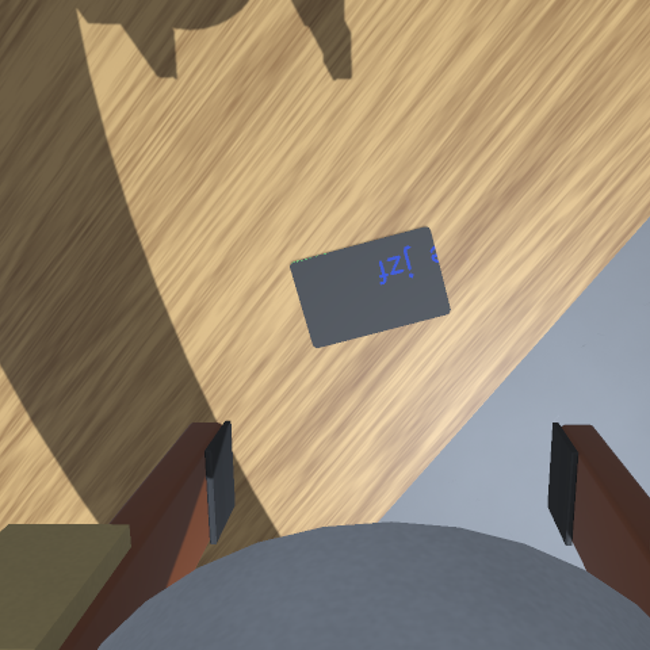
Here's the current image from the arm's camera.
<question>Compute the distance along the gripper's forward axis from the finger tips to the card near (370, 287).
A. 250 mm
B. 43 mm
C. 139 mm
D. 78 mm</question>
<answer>A.</answer>
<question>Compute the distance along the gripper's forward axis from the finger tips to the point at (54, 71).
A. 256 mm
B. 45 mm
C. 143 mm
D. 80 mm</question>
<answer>A.</answer>
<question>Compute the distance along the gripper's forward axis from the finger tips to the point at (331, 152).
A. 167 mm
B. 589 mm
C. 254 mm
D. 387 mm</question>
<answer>C.</answer>
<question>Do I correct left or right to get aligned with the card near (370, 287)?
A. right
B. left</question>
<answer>B.</answer>
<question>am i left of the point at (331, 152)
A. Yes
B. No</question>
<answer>B.</answer>
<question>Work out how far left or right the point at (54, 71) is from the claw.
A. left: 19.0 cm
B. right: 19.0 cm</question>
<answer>A.</answer>
